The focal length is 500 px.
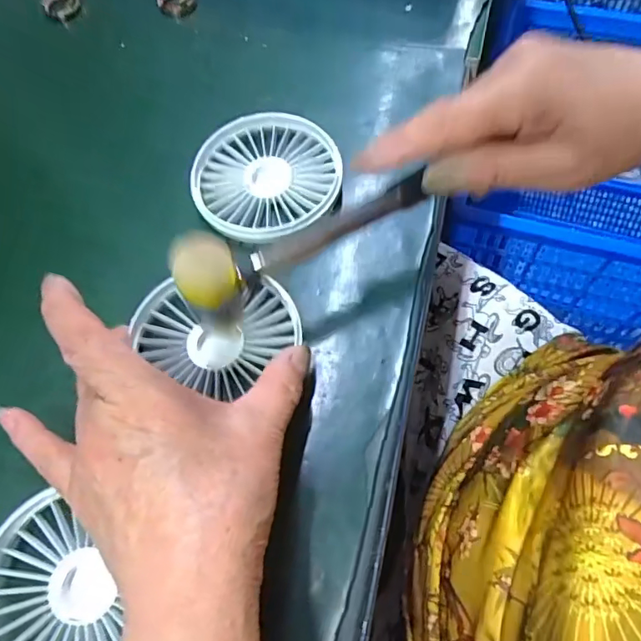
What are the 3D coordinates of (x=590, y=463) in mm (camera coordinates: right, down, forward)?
(111, 59, 200)

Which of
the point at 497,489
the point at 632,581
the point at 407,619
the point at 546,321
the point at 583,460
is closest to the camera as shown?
the point at 632,581

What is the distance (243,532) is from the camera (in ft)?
0.583

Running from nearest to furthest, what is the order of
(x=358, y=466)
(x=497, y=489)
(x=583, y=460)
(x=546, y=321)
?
(x=583, y=460), (x=358, y=466), (x=497, y=489), (x=546, y=321)

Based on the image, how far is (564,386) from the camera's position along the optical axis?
0.292 m

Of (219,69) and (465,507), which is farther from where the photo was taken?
(219,69)

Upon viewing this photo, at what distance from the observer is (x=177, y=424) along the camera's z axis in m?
0.191

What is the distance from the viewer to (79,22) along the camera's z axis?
38.7 cm

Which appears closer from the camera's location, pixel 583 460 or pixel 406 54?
pixel 583 460

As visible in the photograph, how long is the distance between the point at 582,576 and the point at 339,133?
10.76 inches

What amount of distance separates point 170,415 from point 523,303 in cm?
34.4

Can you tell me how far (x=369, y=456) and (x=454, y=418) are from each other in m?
0.191

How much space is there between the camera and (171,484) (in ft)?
0.588

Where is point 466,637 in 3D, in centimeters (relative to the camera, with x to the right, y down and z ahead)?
(7.2, 15.8, 24.3)

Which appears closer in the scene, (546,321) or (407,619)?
(407,619)

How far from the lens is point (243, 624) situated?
0.542 feet

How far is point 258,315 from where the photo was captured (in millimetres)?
271

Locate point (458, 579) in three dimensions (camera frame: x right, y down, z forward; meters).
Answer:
(0.073, 0.137, 0.260)

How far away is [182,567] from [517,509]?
6.58 inches

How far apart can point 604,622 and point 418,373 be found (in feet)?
0.949

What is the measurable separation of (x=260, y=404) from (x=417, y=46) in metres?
0.273

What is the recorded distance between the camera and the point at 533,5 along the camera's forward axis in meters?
0.812

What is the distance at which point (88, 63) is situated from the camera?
37.7 centimetres
